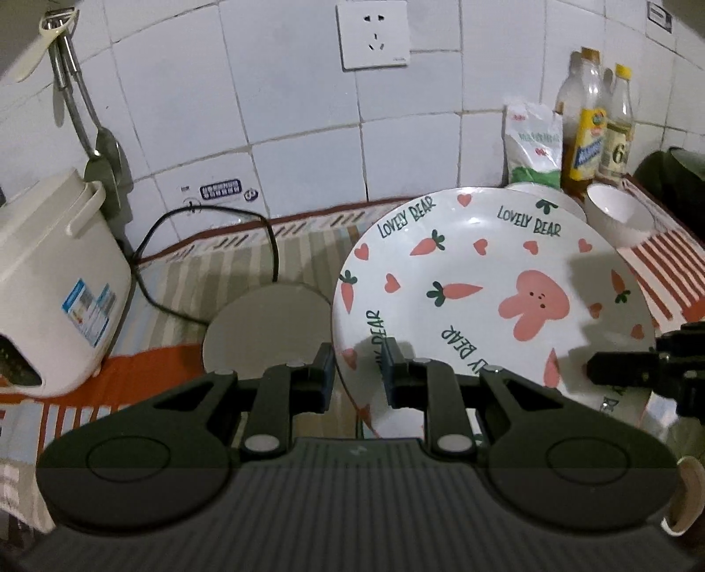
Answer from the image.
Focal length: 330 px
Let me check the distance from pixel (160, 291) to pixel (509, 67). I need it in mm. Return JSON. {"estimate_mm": 598}
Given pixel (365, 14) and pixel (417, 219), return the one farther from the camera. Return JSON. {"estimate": "pixel (365, 14)"}
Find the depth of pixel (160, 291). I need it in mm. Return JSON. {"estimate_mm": 396}
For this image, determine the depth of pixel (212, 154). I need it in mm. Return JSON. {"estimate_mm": 399}
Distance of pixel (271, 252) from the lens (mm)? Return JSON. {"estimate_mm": 428}
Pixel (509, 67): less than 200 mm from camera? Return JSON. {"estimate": false}
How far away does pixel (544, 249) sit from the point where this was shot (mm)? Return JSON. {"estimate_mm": 198}
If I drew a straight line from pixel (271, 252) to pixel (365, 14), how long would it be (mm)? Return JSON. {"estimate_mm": 334}
